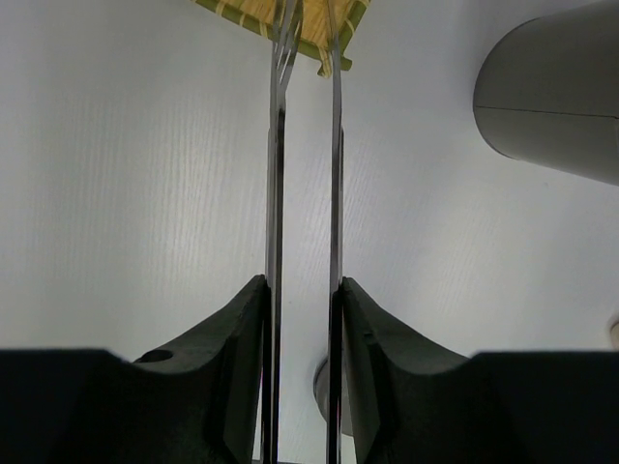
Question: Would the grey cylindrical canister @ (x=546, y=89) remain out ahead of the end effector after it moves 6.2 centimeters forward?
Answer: yes

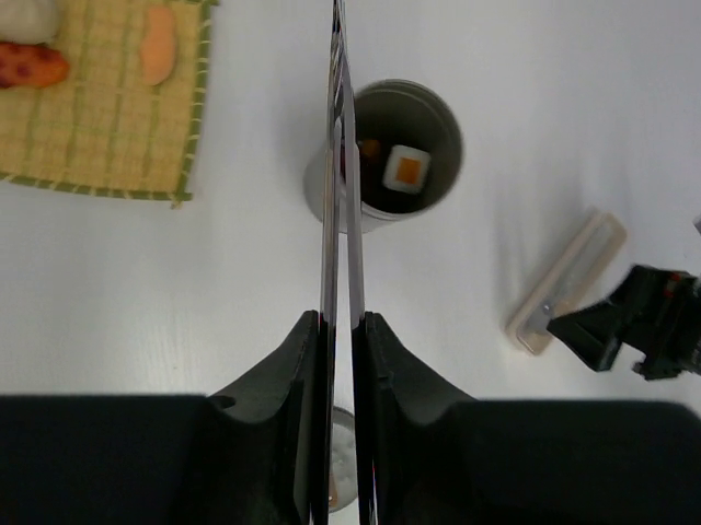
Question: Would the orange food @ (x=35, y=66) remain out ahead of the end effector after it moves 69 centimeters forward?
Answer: no

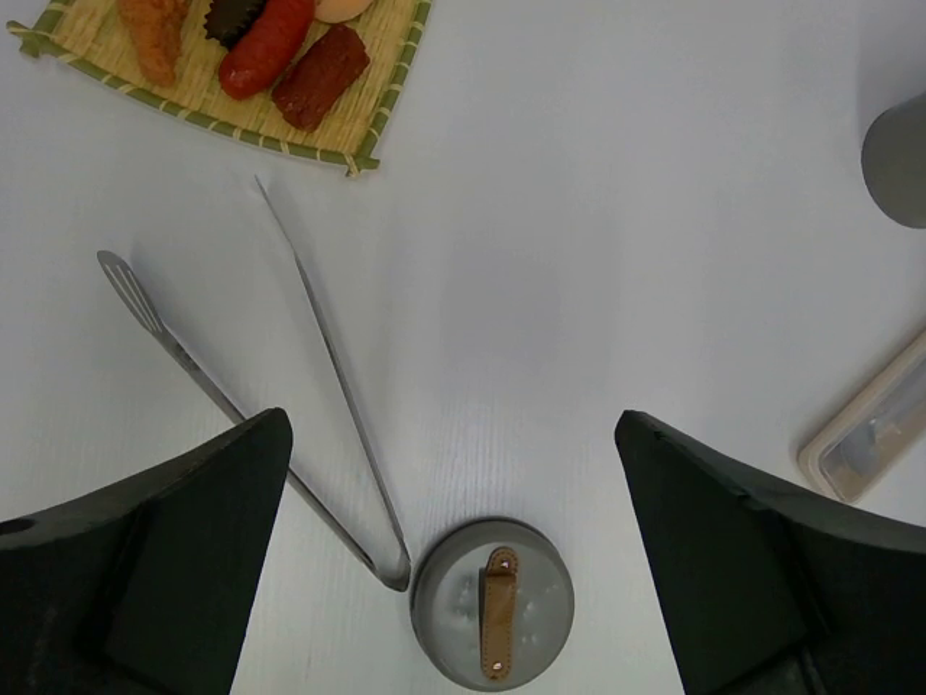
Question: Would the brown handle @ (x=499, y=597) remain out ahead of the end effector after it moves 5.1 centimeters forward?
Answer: no

